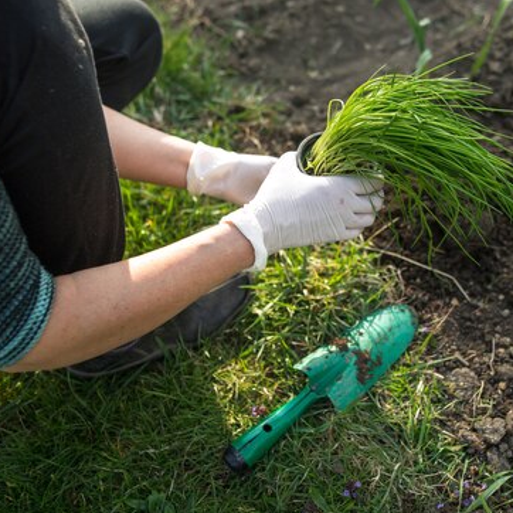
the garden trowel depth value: 1082 mm
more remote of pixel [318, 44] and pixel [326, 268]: pixel [318, 44]
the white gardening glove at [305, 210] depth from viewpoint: 1034 mm
